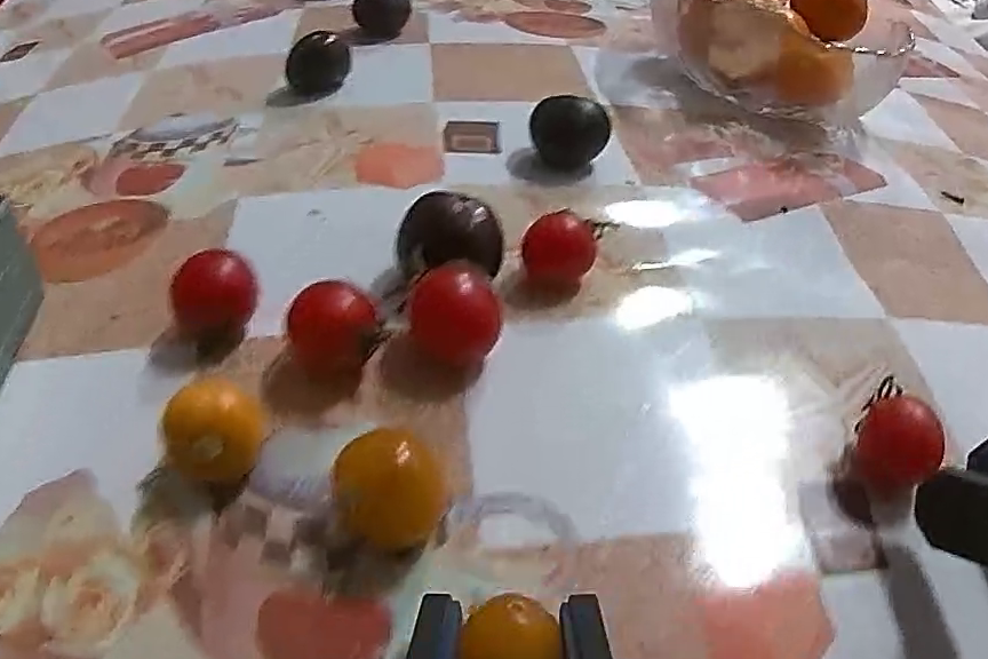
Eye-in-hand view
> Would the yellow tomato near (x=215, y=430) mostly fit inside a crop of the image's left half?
yes
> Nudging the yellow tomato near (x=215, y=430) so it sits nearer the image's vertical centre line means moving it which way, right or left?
right
